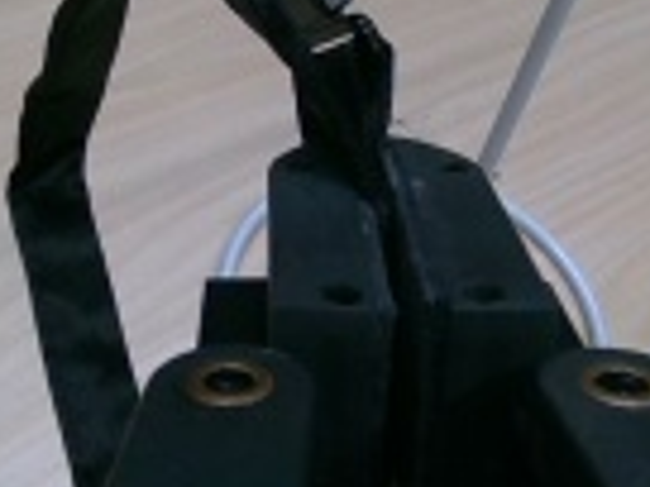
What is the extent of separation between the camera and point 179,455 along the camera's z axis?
0.227 feet

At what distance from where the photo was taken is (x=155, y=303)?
34.4cm

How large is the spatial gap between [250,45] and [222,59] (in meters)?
0.016

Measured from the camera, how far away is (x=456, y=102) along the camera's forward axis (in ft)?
1.412

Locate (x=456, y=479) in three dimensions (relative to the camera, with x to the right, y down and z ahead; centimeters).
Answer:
(1.1, 2.0, 8.8)

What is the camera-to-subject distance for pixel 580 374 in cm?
8.0

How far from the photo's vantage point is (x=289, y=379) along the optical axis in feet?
0.256

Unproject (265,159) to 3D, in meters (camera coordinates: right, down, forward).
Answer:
(-0.023, -0.032, 0.392)

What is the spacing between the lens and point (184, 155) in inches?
15.13

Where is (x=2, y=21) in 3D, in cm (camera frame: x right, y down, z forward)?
(-12.8, -8.8, 40.7)

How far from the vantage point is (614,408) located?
0.247ft

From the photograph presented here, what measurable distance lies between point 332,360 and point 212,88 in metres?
0.333

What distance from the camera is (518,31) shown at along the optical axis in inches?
18.29

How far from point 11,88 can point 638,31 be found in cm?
28.1

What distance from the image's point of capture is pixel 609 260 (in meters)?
0.394
